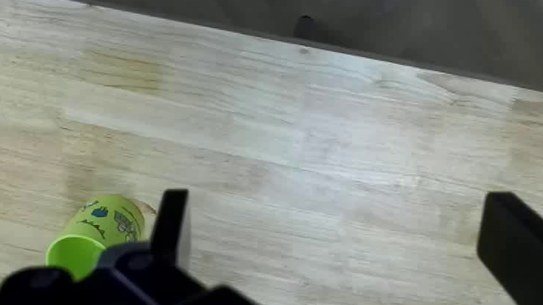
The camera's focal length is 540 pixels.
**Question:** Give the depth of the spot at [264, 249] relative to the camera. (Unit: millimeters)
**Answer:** 671 millimeters

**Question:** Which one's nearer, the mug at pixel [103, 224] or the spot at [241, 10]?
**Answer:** the mug at pixel [103, 224]

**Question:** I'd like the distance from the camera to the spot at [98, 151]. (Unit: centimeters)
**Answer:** 63.6 centimeters

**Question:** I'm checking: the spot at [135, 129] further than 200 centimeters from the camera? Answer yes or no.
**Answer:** no

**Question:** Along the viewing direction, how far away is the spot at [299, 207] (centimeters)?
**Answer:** 64.2 centimeters

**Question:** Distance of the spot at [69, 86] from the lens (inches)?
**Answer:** 23.8 inches

